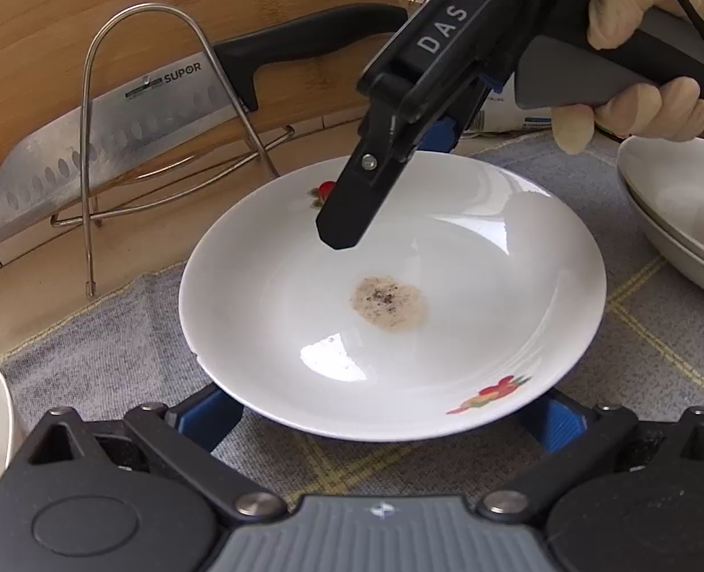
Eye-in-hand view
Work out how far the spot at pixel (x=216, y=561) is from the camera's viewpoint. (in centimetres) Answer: approx. 4.8 centimetres
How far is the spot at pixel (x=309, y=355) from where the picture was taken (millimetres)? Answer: approx. 159 millimetres
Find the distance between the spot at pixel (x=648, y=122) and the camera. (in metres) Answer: approx. 0.135 metres
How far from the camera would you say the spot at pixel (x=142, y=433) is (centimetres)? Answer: approx. 8.0 centimetres
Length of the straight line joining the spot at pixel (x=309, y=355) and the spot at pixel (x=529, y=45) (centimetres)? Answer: approx. 14.8 centimetres
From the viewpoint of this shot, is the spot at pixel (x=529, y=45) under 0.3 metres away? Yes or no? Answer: yes
